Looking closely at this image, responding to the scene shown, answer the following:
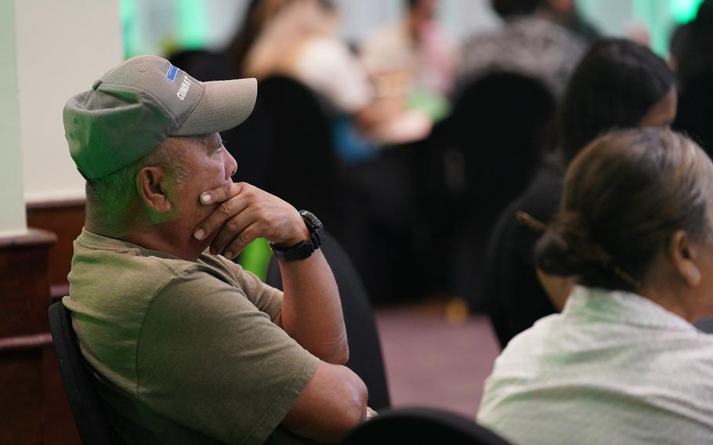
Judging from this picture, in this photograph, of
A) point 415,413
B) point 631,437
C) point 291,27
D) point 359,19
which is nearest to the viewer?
point 415,413

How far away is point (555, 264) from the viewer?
10.2 ft

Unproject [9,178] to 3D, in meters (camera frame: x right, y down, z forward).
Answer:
(-0.67, -0.09, 4.07)

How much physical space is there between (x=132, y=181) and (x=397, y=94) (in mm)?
8404

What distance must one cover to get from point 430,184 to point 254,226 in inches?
297

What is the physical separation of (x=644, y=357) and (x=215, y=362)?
0.60 meters

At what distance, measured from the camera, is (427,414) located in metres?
2.18

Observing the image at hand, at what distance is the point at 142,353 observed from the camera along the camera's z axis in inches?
118

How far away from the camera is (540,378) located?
2928mm

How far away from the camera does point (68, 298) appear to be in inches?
128

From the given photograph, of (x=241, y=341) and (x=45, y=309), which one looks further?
(x=45, y=309)

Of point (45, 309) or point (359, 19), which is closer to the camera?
point (45, 309)

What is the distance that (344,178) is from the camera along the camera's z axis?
1030 cm

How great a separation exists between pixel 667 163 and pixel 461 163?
7.25m

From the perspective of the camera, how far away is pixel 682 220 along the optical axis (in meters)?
2.96

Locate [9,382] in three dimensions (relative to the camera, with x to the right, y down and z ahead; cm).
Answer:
(-66, 30, 400)

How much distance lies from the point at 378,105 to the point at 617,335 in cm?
816

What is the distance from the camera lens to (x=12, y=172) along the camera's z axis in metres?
4.07

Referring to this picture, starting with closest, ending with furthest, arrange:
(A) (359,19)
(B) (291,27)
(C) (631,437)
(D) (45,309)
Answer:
(C) (631,437)
(D) (45,309)
(B) (291,27)
(A) (359,19)

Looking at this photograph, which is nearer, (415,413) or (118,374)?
(415,413)

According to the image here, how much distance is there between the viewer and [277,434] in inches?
124

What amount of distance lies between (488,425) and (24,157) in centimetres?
194

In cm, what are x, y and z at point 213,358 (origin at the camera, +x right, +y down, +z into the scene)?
(-20, 19, 296)
